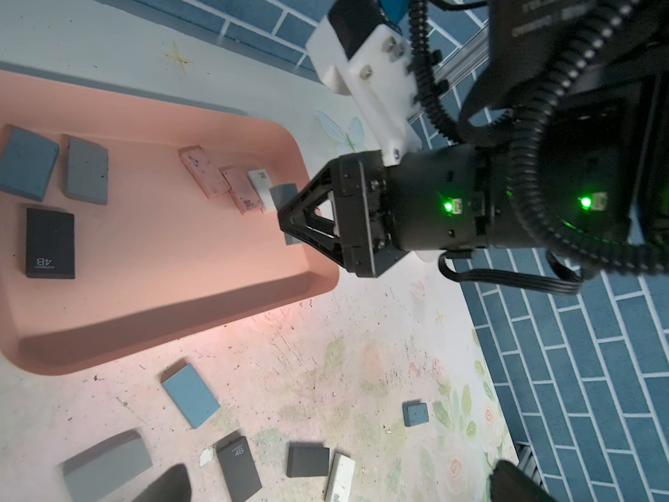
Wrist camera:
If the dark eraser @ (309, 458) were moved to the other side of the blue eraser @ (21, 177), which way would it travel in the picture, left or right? left
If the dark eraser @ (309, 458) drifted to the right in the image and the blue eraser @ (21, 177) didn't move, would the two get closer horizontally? no
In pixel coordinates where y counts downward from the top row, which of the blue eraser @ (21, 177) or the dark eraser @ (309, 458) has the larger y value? the dark eraser
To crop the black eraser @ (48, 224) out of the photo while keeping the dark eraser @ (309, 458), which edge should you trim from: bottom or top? top
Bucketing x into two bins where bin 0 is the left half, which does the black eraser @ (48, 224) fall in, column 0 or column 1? column 0
